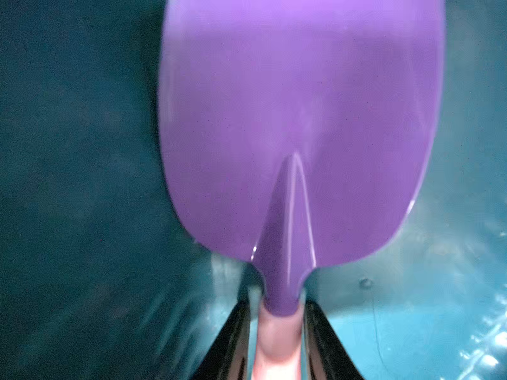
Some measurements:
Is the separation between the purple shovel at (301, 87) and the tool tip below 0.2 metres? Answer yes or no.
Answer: yes
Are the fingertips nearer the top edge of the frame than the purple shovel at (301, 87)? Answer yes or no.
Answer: no
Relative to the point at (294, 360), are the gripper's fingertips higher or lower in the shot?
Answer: higher
